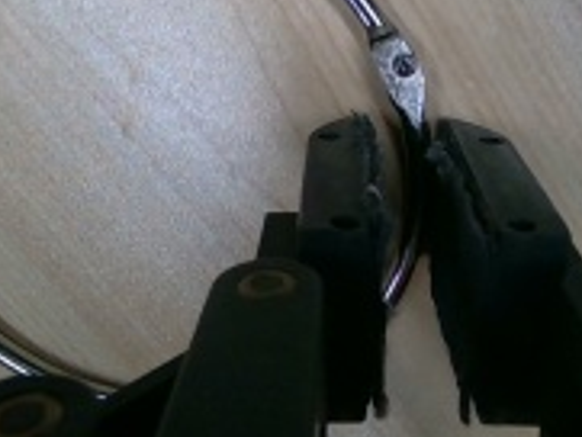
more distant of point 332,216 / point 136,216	Point 136,216.
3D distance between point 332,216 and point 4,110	6.3 cm.
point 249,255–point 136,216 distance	1.9 cm.
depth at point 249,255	11.6 cm.
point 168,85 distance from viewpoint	10.6 cm.
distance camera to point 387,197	9.9 cm.
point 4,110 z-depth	11.0 cm.
